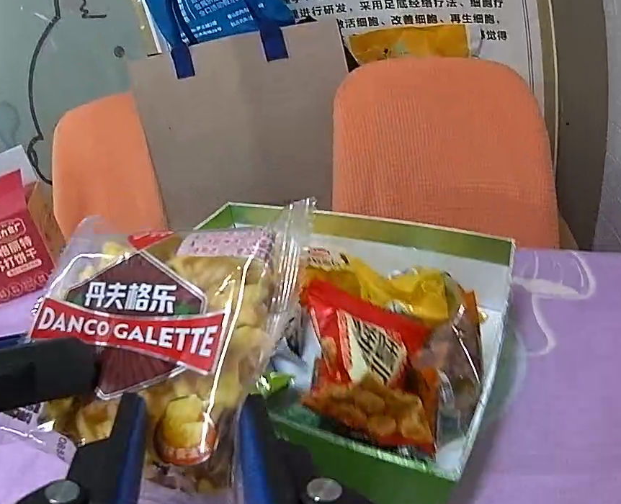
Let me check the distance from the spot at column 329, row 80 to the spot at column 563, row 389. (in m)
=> 0.633 meters.
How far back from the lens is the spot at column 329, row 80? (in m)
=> 0.750 meters.
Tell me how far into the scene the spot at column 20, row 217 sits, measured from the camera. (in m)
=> 0.436 meters.
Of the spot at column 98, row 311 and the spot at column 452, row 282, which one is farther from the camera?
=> The spot at column 452, row 282.
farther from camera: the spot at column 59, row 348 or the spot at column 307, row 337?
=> The spot at column 307, row 337.
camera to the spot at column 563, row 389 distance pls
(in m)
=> 0.276 meters.
